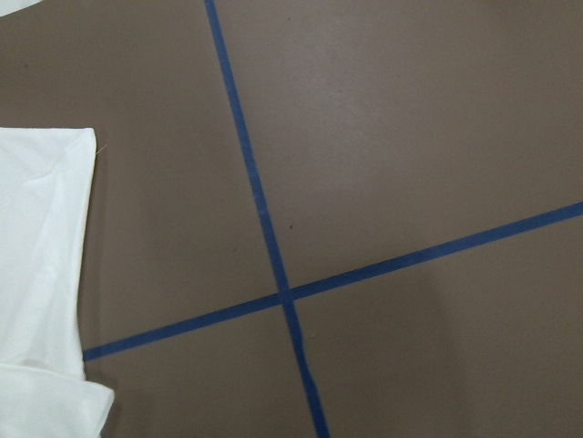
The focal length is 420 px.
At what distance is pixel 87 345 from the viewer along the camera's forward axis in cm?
37.4

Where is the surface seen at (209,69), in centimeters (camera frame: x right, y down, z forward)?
(-8.5, -15.0, 42.8)

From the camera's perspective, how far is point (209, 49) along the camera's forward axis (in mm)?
434

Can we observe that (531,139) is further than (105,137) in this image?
No

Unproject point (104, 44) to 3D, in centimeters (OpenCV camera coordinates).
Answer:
(-20.4, -18.8, 45.6)

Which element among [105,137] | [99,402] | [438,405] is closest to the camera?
[438,405]

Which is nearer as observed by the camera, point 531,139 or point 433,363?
point 433,363

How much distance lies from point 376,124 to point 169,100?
207 mm

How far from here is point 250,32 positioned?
432 millimetres

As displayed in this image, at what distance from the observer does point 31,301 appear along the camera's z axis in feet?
1.266

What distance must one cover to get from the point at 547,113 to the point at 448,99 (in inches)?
3.29

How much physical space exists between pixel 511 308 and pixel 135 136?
0.374 metres

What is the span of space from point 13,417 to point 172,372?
14.7 centimetres

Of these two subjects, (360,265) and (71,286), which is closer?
(360,265)

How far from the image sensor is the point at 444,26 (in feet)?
1.313

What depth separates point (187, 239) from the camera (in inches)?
15.16

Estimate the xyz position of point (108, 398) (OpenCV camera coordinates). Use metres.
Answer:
(-0.152, 0.149, 0.347)

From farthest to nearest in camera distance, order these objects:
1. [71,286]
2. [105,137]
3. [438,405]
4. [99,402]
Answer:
[105,137], [71,286], [99,402], [438,405]

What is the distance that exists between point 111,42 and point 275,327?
0.350m

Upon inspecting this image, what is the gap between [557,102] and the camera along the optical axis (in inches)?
14.38

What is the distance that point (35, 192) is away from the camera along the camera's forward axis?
1.374 ft

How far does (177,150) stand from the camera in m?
0.410

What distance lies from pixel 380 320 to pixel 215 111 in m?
0.249
